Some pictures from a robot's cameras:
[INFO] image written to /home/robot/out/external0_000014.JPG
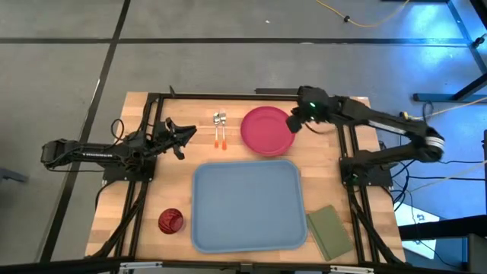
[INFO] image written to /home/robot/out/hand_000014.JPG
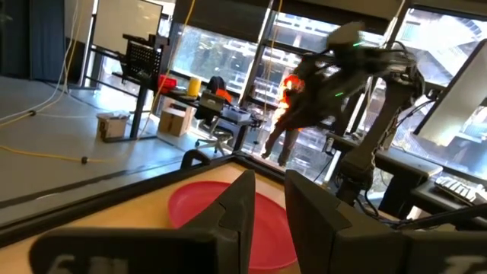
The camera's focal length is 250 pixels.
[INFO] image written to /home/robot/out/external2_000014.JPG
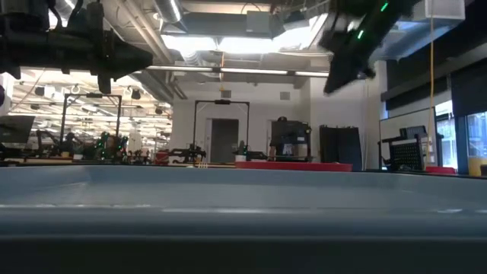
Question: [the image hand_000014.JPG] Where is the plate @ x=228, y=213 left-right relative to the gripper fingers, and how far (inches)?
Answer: 0.6 inches left.

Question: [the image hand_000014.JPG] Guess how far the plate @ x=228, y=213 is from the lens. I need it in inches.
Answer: About 2.6 inches from the camera.

